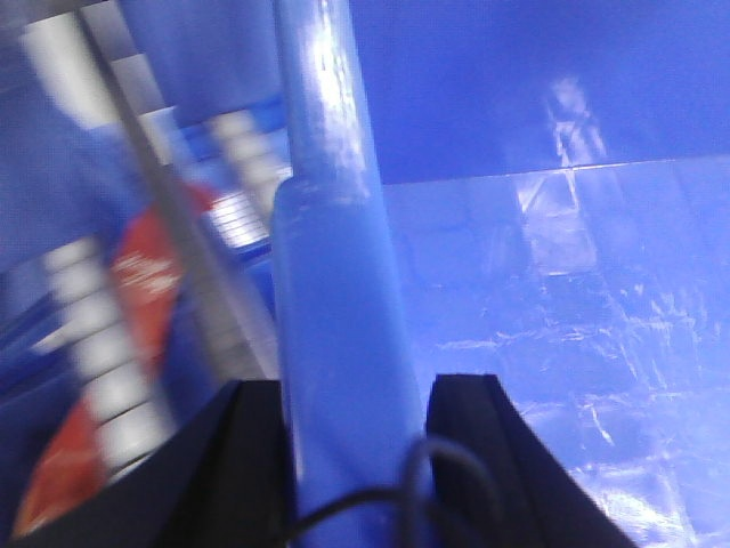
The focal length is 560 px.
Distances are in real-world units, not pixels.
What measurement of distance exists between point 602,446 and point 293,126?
22.6 centimetres

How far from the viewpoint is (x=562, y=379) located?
0.921 ft

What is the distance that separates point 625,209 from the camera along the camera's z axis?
0.32 m

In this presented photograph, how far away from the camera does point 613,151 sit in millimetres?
323

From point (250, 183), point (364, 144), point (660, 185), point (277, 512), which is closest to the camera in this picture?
point (277, 512)

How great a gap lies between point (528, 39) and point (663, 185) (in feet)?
0.47

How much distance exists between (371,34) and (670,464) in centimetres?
23.9

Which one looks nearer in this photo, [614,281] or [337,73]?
[337,73]

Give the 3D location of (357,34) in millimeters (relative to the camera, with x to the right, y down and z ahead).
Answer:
(3, -92, 242)

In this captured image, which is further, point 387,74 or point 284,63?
point 387,74

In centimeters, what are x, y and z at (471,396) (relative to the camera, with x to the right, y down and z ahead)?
(2.1, 2.5, 9.7)

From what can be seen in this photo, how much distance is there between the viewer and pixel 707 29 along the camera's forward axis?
24.9 centimetres

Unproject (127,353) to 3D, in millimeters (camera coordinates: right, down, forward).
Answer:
(-165, 77, 419)

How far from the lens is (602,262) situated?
12.12 inches

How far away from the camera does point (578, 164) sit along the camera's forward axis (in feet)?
1.08

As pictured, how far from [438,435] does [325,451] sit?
1.9 centimetres

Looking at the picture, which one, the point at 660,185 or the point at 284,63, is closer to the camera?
the point at 284,63

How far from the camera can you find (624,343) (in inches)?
11.36

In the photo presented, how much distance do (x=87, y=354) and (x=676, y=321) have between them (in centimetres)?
39.0

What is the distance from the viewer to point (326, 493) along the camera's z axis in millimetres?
91

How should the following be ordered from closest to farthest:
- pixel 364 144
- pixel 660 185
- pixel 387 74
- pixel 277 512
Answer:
pixel 277 512 → pixel 364 144 → pixel 387 74 → pixel 660 185

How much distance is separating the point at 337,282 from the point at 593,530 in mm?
61

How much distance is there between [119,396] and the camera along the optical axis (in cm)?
39.5
